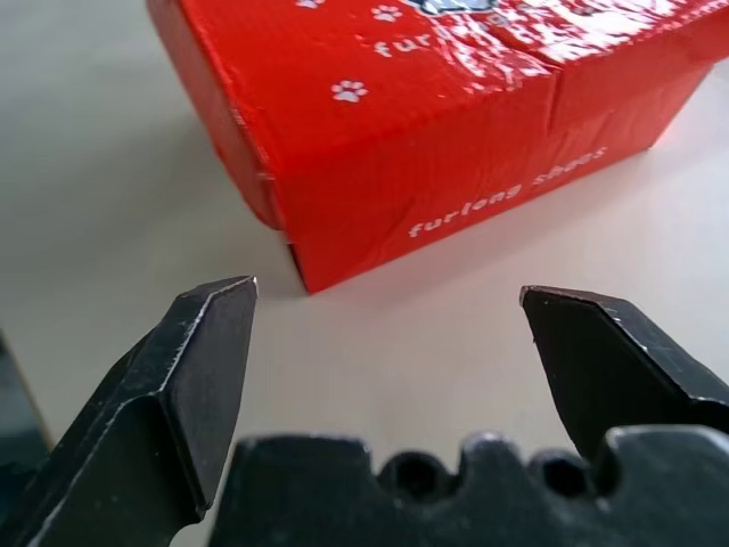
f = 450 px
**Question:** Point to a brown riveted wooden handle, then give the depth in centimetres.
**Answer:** Not in the image.

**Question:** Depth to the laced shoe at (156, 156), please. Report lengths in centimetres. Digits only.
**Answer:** Not visible.

**Question:** How far away from the viewer does the point at (550, 329) sit? Report lengths in centimetres. Digits only.
**Answer:** 9.1

**Question:** Next, the distance between the point at (368, 215) and the point at (382, 48). Report lengths in centimetres. Digits only.
**Answer:** 5.5

**Question:** Point to the shoebox.
**Answer:** (456, 115)

